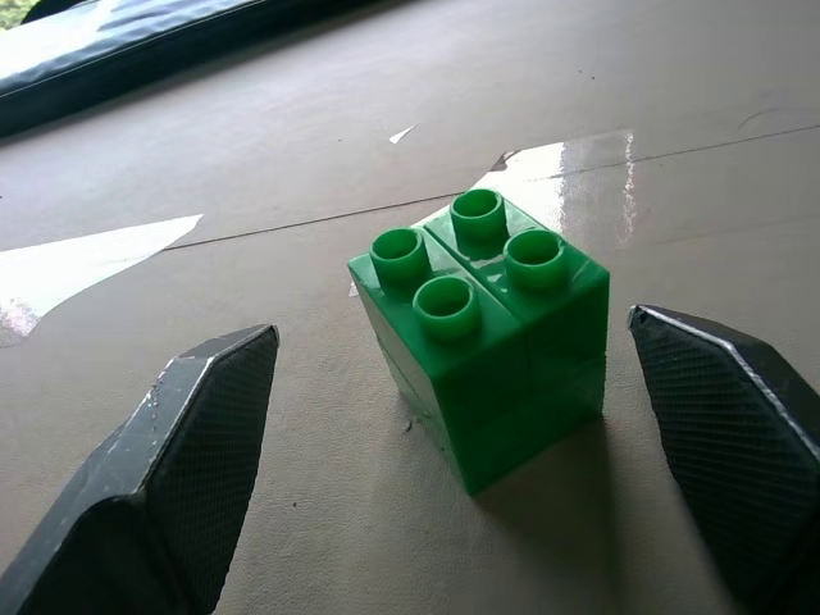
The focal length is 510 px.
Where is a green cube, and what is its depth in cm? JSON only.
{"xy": [493, 338], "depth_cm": 7.6}
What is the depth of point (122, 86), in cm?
32.8
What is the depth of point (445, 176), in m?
0.183
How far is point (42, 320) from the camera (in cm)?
17.8
